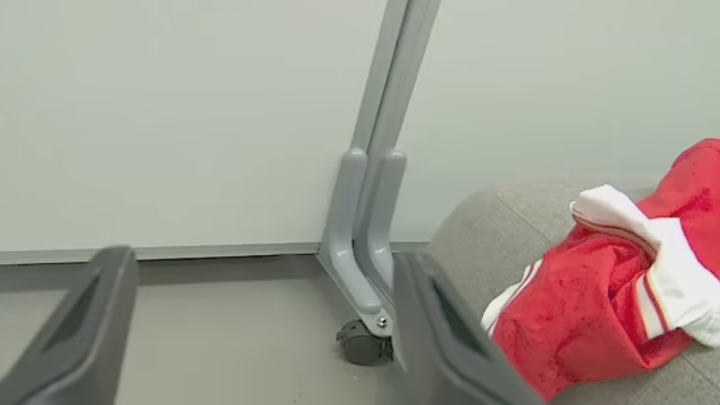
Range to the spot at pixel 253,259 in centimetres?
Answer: 101.5
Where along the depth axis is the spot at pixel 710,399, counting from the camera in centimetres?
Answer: 44.7
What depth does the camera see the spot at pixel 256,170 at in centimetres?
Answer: 86.4
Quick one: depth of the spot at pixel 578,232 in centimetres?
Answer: 55.2
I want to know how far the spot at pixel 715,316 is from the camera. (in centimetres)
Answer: 46.7
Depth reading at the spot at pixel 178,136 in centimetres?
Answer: 78.7
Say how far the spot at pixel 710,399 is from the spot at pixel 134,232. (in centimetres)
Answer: 64.2
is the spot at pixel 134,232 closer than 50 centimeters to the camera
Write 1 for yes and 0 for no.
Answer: 0
